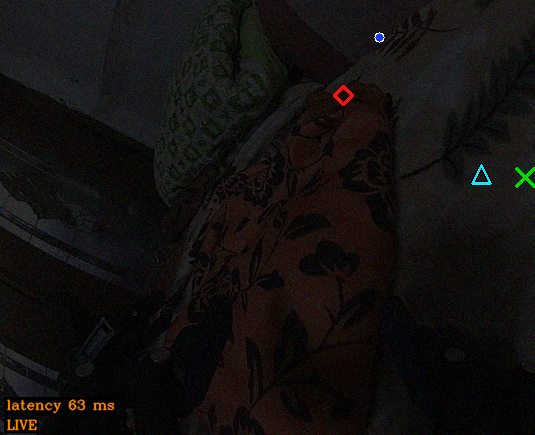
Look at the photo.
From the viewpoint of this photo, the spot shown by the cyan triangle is 0.13 m away.
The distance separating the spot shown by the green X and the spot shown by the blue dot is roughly 0.32 m.
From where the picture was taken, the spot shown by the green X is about 0.10 m away.
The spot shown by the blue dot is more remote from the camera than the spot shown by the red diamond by 0.11 m.
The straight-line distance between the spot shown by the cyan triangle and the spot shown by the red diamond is 0.12 m.
